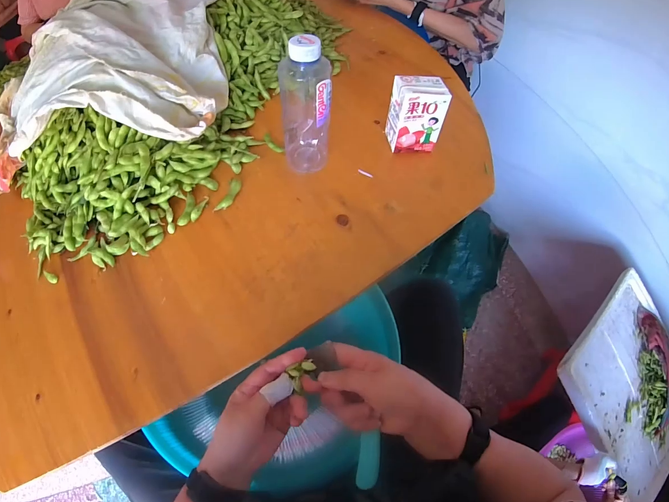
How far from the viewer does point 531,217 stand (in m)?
1.29

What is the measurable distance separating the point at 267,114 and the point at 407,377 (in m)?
0.42

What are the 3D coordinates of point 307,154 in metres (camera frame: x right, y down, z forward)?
(-0.034, -0.130, 0.460)

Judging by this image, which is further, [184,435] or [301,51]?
[184,435]

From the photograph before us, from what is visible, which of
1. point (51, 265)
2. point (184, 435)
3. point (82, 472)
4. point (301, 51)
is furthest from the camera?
point (82, 472)

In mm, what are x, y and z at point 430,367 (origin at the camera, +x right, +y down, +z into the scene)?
(148, 170, 486)

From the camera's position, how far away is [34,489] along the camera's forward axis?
0.67 metres

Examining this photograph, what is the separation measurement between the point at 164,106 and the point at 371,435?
0.46 metres

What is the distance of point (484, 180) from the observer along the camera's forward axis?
47.1 cm

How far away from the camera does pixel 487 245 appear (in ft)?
4.08

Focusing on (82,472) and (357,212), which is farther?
(82,472)

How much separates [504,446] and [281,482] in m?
0.31

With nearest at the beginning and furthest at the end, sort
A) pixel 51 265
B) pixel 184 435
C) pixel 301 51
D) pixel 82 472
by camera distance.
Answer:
pixel 301 51
pixel 51 265
pixel 184 435
pixel 82 472

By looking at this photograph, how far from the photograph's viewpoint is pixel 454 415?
292 millimetres

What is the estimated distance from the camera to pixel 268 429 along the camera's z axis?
32.4 cm

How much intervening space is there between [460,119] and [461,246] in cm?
71.4

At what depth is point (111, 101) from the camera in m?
0.35

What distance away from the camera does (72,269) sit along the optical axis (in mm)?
361

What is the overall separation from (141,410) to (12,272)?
0.31m

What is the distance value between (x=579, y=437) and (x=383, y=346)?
801 millimetres

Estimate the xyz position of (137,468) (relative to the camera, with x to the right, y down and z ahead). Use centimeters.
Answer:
(-27.9, 32.3, 37.9)

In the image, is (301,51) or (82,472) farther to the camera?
(82,472)

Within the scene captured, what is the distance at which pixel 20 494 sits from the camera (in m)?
0.64
